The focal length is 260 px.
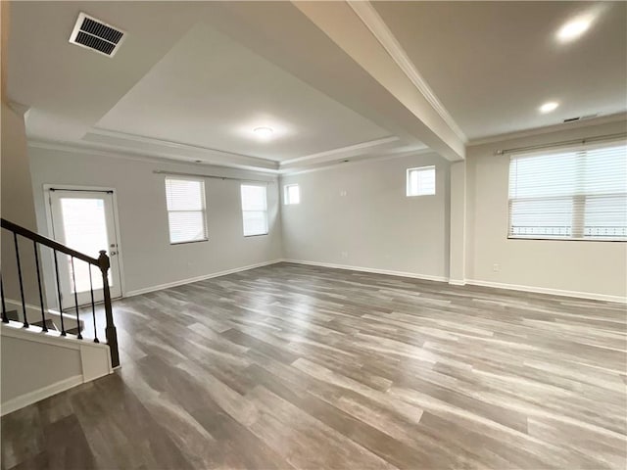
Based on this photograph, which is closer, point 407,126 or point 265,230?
point 407,126

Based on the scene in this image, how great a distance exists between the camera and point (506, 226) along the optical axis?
15.4 feet

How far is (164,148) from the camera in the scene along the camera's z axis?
16.1ft

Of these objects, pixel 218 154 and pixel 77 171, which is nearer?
pixel 77 171

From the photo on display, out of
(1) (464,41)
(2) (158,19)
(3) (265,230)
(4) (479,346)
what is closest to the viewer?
(2) (158,19)

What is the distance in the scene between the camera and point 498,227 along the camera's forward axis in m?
4.79

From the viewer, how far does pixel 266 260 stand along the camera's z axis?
25.6ft

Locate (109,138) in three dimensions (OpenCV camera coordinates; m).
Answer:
(-3.35, -1.58, 4.28)

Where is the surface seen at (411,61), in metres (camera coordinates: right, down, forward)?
(0.86, -1.51, 2.27)

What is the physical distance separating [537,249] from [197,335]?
5.53 metres

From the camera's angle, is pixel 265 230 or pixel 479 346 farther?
pixel 265 230

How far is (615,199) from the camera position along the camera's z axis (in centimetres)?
386

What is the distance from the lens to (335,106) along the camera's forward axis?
3.36 meters

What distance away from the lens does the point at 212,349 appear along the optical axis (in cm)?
293

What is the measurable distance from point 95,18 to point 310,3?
126 cm

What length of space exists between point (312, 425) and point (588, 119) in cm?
544

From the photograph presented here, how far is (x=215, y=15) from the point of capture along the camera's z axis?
1.30 metres

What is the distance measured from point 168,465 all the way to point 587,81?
189 inches

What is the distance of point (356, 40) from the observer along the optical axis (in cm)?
167

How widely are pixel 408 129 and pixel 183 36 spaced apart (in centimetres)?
247

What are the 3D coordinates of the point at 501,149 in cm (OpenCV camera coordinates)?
(333, -152, 464)

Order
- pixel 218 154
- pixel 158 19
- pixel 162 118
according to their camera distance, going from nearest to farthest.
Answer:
pixel 158 19 → pixel 162 118 → pixel 218 154

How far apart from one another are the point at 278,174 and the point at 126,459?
7130 millimetres
